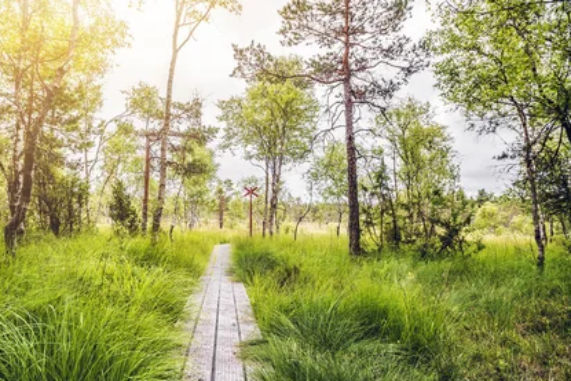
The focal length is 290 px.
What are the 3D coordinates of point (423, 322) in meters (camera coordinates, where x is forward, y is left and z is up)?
(3.38, -1.44, -1.46)

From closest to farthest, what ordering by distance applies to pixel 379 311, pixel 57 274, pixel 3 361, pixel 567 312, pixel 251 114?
pixel 3 361 < pixel 57 274 < pixel 379 311 < pixel 567 312 < pixel 251 114

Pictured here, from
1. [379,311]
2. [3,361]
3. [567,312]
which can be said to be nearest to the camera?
[3,361]

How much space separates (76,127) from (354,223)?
39.9 feet

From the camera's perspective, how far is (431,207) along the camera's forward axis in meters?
10.1

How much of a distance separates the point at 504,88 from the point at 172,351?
6.77 meters

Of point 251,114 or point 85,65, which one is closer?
point 85,65

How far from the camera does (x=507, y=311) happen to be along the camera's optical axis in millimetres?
4791

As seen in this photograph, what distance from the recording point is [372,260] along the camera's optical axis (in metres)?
8.98

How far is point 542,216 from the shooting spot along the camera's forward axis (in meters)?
10.5

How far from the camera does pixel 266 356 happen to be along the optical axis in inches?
110

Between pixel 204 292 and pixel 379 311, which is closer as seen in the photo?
pixel 379 311

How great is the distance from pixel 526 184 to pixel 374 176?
3.84 m

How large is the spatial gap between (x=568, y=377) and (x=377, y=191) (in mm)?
8035

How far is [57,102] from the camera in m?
9.81

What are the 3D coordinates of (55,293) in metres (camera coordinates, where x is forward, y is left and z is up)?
(2.37, 2.22, -0.99)

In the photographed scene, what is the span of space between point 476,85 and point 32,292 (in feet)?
29.4

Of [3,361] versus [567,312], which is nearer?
[3,361]

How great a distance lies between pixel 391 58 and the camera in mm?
10727

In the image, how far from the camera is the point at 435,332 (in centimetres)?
334

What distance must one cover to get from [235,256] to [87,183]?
7.36m

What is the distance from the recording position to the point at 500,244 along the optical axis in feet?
44.7

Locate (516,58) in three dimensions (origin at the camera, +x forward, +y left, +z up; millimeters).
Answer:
(6793, -4405, 2565)
